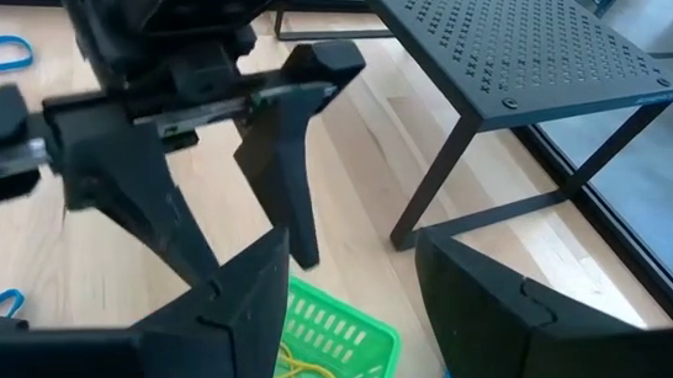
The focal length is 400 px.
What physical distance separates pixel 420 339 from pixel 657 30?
13.028 ft

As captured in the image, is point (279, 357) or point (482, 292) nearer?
point (482, 292)

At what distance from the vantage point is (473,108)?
0.789 ft

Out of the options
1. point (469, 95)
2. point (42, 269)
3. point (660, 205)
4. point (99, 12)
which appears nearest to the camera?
point (99, 12)

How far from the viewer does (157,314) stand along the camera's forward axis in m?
0.060

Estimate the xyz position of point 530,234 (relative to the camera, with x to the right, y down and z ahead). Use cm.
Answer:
(19.2, 4.5, 40.5)

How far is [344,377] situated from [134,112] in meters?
0.218

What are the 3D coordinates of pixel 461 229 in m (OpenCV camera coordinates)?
(0.118, 0.038, 0.385)

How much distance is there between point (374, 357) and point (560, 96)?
0.212 metres

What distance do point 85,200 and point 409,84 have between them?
0.430 meters

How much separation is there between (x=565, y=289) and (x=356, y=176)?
0.707 ft

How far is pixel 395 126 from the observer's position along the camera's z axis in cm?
45.4

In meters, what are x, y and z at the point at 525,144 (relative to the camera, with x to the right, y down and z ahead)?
(0.227, -0.054, 0.489)

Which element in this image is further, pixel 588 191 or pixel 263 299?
pixel 588 191

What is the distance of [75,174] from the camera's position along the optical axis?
0.137 meters

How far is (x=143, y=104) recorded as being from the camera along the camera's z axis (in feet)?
0.481

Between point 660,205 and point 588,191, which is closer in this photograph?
point 588,191

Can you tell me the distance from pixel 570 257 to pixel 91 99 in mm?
420

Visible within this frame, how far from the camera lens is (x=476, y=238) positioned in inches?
15.10

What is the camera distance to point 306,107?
0.605ft

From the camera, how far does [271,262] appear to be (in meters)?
0.080

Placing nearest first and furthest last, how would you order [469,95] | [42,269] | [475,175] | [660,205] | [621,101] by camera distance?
[469,95] < [42,269] < [621,101] < [475,175] < [660,205]

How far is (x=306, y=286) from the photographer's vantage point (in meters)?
0.249
